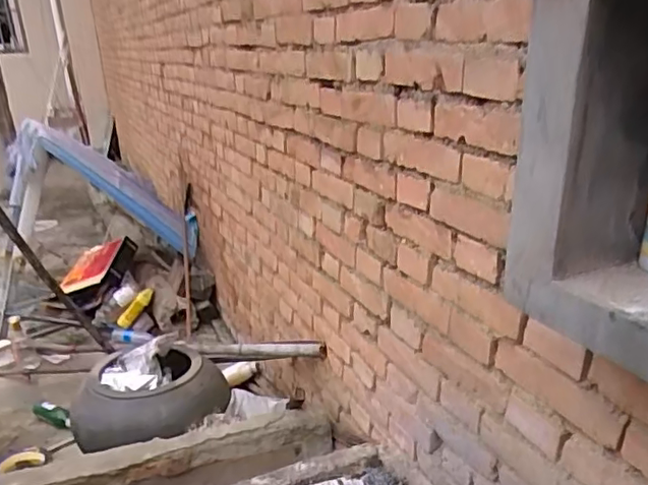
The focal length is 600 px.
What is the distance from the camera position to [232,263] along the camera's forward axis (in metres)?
2.439

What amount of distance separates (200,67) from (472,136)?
2.115 metres

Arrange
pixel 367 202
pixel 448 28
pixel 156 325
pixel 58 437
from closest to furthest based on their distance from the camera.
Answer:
1. pixel 448 28
2. pixel 367 202
3. pixel 58 437
4. pixel 156 325

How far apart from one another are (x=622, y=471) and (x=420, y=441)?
0.492 metres

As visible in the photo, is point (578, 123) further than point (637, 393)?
No

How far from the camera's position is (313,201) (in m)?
1.515

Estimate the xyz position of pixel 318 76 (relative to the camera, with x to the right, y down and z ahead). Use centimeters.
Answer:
(-0.8, -34.5, 137.0)

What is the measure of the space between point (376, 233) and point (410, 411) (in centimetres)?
35.9

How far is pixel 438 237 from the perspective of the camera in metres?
0.989

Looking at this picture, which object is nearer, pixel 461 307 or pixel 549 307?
pixel 549 307

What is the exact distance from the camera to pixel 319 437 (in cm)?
143.8

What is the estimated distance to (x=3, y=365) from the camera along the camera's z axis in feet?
8.123

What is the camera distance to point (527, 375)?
807 mm

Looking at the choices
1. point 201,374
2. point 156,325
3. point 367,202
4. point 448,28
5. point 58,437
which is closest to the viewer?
point 448,28

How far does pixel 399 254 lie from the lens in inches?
44.08

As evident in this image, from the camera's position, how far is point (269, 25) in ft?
5.653

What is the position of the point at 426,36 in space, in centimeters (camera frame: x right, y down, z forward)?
(15.9, -30.6, 97.3)

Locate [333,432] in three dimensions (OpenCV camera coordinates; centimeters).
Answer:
(2.4, 49.0, 146.9)

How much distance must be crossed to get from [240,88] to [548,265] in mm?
1634

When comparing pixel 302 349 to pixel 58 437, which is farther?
pixel 58 437

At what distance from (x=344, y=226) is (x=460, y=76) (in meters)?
0.499

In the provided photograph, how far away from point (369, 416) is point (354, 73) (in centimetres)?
72.9

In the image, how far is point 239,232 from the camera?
2248 mm
